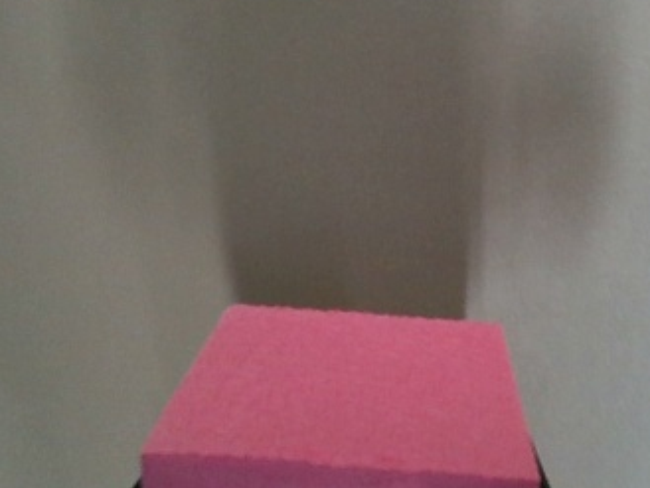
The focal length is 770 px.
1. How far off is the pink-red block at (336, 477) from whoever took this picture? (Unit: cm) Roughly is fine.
12
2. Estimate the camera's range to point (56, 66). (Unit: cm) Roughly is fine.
23
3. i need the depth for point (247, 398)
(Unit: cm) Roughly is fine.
13
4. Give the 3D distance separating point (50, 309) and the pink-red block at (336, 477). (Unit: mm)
168
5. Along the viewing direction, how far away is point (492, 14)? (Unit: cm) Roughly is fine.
18
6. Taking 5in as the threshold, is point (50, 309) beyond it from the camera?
yep
